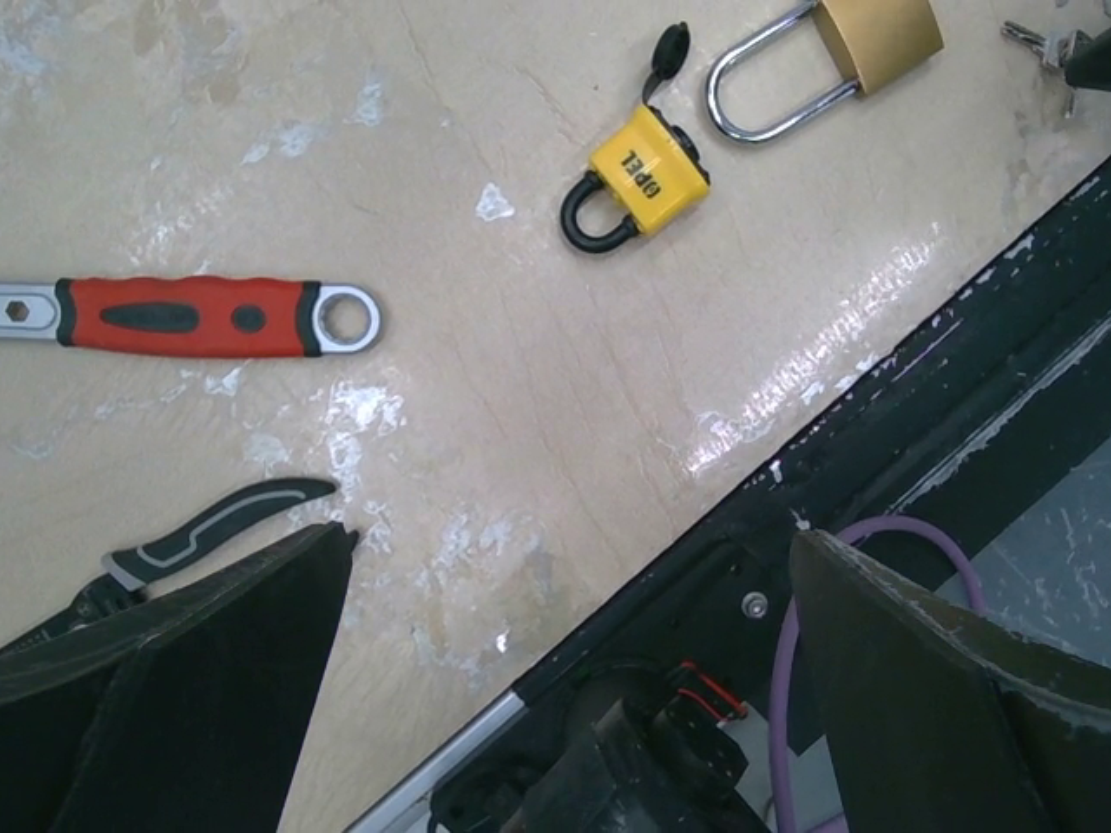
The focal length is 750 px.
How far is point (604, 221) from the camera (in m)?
0.35
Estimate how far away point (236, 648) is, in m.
0.10
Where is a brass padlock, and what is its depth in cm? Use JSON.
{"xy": [889, 51], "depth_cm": 34.2}
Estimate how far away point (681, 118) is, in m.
0.35
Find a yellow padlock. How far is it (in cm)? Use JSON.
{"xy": [648, 172], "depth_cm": 32.4}
